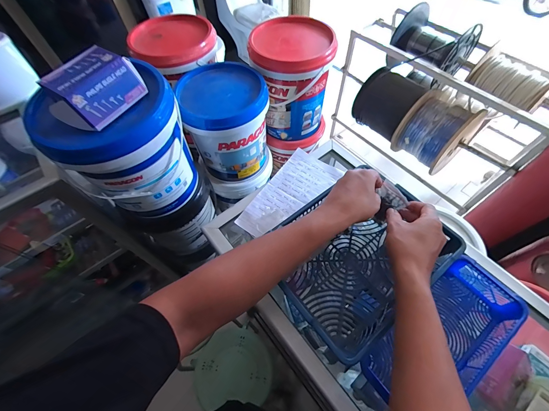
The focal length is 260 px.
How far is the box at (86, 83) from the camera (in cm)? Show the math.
Endpoints: (53, 115), (132, 65)
Real size ≈ 18.8 cm
Apparent size = √((132 − 53)² + (115 − 65)²) = 93 px
Depth = focal length × real size ÷ apparent size = 260 × 18.8 ÷ 93 = 52.6 cm
